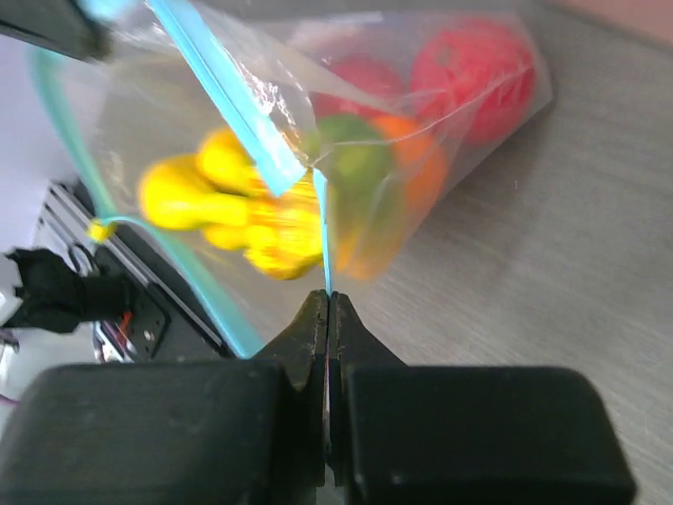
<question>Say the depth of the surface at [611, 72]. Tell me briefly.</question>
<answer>Estimated at 0.277 m.</answer>
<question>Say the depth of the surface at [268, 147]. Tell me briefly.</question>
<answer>Estimated at 0.132 m.</answer>
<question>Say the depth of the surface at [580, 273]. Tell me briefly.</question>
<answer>Estimated at 0.278 m.</answer>
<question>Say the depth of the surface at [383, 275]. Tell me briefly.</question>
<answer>Estimated at 0.358 m.</answer>
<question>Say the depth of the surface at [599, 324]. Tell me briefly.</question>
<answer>Estimated at 0.271 m.</answer>
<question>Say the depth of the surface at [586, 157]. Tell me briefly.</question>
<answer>Estimated at 0.281 m.</answer>
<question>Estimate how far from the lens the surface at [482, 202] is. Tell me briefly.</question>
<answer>Looks like 0.317 m.</answer>
